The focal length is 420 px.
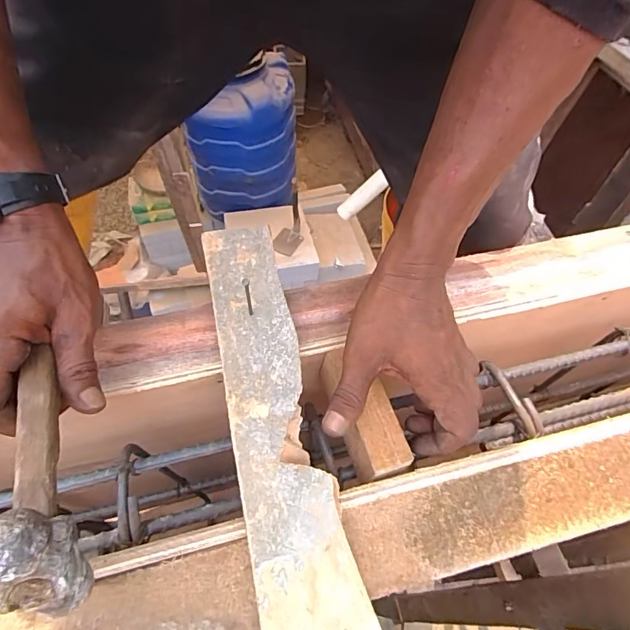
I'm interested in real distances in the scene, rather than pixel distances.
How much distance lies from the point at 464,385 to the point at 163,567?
0.236m

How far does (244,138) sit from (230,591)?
266.9 centimetres

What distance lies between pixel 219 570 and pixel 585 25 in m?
0.367

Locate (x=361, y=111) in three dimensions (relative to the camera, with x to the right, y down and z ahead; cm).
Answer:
(4.5, -20.1, 43.2)

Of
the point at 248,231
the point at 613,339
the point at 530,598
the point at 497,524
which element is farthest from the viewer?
the point at 530,598

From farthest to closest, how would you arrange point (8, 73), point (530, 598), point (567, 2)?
point (530, 598), point (8, 73), point (567, 2)

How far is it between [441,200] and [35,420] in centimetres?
27.2

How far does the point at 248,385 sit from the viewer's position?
0.307 metres

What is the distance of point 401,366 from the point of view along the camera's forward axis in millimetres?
293

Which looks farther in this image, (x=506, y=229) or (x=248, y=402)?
(x=506, y=229)

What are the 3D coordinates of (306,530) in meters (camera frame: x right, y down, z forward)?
(-0.006, 0.135, 0.258)

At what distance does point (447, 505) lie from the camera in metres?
0.292

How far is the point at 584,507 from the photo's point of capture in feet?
0.975

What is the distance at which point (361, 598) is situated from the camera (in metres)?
0.241

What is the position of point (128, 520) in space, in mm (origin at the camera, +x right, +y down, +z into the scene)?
(-137, 150, 296)

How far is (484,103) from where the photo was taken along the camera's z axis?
9.98 inches

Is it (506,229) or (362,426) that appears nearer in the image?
(362,426)

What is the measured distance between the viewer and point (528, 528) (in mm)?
287

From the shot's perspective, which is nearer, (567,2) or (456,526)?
(567,2)

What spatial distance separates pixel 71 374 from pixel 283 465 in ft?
0.482

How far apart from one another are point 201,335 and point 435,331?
0.185m

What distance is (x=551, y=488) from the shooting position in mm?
304

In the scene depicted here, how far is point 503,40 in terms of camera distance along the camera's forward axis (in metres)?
0.241
